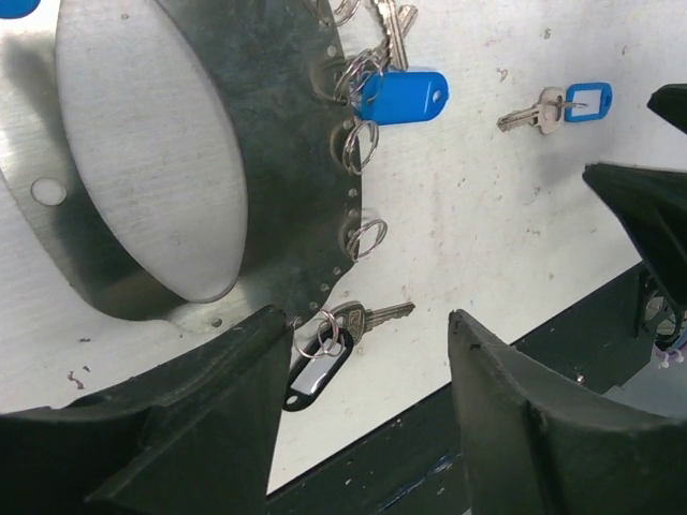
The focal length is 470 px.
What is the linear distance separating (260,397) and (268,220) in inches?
3.69

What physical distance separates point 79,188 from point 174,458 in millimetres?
117

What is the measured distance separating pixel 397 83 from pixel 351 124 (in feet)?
0.088

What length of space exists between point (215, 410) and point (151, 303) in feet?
0.352

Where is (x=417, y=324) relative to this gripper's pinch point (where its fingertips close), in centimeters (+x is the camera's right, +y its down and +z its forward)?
(3.4, 1.9, 10.9)

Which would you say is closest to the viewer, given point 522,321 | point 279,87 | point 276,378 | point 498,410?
point 498,410

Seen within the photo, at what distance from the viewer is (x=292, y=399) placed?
230mm

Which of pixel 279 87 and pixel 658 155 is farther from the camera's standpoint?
pixel 658 155

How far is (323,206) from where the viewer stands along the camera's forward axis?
7.97 inches

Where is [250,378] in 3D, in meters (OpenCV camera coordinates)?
(-0.020, 0.027, 0.105)

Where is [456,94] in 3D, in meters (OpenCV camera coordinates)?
(0.055, -0.078, 0.220)

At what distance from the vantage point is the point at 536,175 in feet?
0.884

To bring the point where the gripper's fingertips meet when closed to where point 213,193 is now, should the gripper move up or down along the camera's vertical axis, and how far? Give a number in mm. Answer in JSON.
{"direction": "up", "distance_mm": 43}

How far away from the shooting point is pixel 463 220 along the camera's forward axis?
0.251 meters

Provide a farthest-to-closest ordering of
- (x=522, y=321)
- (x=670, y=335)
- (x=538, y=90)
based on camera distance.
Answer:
(x=670, y=335), (x=522, y=321), (x=538, y=90)

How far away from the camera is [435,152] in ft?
0.740

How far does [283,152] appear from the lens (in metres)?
0.186

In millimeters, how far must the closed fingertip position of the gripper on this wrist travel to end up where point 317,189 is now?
71

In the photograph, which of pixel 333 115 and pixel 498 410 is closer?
pixel 498 410

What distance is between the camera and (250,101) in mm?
173

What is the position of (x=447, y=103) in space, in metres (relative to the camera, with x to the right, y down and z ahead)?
(0.050, -0.074, 0.219)

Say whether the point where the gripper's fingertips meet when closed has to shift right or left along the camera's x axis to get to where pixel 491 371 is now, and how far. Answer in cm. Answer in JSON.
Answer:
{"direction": "right", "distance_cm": 2.1}

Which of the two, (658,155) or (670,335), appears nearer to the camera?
(658,155)

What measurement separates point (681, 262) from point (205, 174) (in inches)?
8.22

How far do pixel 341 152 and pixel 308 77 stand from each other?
33 mm

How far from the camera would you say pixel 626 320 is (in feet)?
1.306

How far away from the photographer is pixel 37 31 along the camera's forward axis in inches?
5.44
